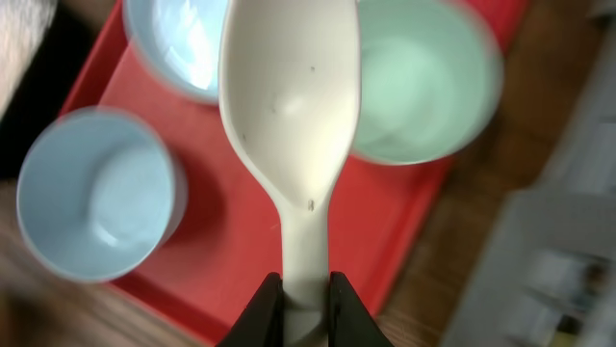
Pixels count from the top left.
> Please compute the straight-line distance between the white spoon seen at (288, 106) and the spot at (322, 168). Give it in inches.
0.9 inches
> Please compute the straight-line distance between the spot at (577, 187) and the spot at (41, 165). Give it in inches.
14.6 inches
> Please compute the straight-line distance between the spot at (487, 31) and the spot at (306, 150). Give it in inches.
9.2 inches
